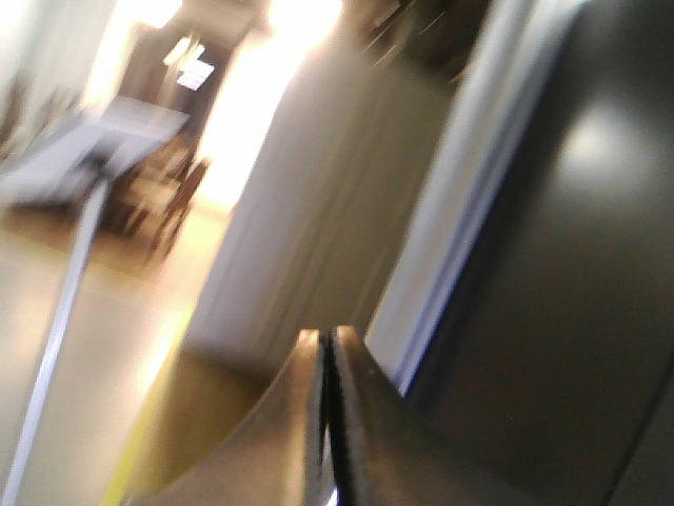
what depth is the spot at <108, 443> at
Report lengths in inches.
86.2 in.
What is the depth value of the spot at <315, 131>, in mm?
3014 mm.
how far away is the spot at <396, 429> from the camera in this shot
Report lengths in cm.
7.5 cm.
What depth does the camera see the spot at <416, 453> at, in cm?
6.9 cm.
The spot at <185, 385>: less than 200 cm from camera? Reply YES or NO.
NO.
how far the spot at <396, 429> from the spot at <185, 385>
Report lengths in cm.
303.5 cm.
